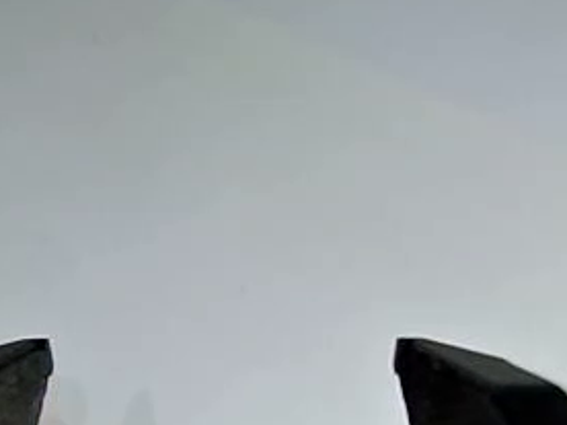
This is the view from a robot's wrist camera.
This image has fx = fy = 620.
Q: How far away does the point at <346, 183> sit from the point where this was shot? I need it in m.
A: ~0.465 m
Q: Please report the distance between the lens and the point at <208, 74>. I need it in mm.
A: ~536 mm
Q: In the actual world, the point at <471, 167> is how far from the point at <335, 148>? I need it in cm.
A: ~10.0 cm
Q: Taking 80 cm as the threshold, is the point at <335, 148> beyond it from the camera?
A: No
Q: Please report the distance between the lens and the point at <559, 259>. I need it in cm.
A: ~43.0 cm
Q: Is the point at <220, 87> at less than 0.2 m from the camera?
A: No
